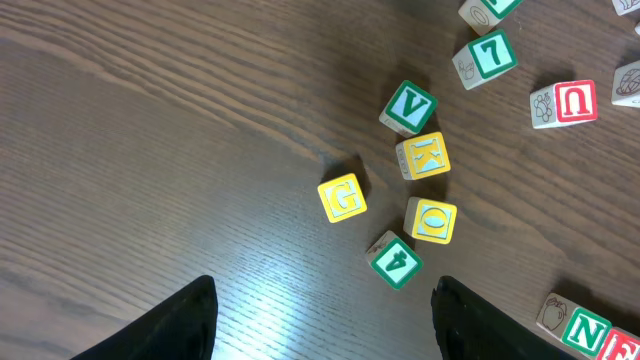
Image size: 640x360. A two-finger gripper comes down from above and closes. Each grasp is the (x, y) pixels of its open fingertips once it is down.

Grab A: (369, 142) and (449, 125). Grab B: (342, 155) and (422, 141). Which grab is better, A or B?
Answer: A

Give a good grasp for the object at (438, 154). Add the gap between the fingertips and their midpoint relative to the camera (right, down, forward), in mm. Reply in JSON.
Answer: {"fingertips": [[378, 145], [444, 118]], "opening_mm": 58, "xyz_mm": [72, -39, 263]}

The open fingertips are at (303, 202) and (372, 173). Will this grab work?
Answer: Yes

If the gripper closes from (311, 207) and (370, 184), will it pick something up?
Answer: Yes

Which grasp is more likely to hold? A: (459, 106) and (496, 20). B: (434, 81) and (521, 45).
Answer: B

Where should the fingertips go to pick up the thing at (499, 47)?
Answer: [[441, 84], [517, 50]]

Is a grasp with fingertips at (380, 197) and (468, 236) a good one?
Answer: Yes

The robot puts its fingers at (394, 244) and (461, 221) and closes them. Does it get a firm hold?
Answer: No

